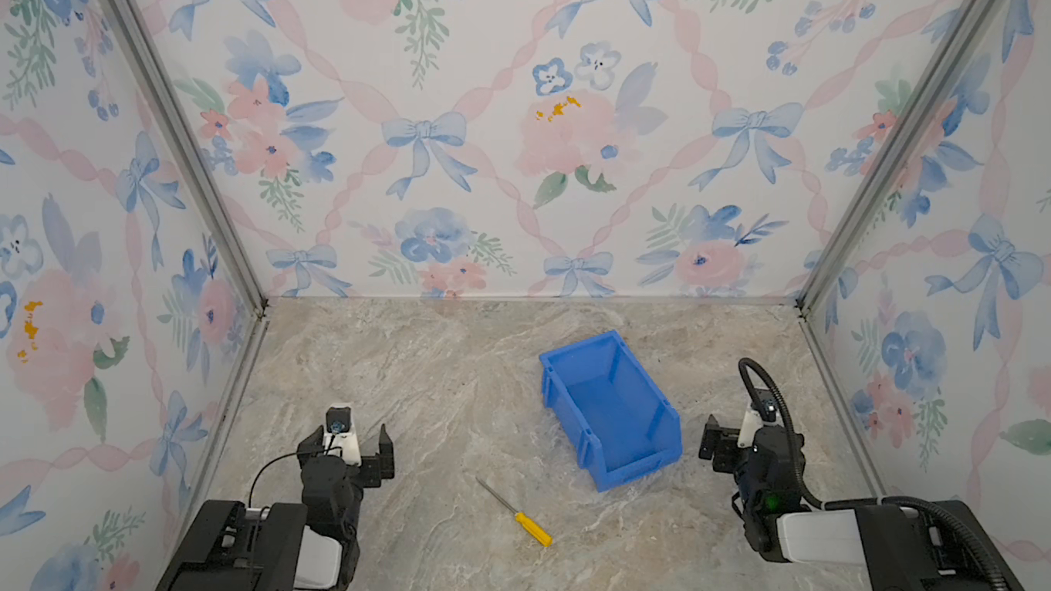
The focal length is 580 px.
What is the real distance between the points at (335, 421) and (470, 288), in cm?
53.5
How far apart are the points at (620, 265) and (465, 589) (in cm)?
70.4
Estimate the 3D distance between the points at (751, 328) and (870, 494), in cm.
37.5
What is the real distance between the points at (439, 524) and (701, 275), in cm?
74.0
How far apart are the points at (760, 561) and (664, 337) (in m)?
0.46
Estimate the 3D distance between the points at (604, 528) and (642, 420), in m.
0.19
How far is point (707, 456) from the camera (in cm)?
90.8
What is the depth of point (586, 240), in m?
1.15
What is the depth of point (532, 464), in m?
0.99
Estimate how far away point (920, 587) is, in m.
0.47
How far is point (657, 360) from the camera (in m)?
1.13
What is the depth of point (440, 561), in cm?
88.1
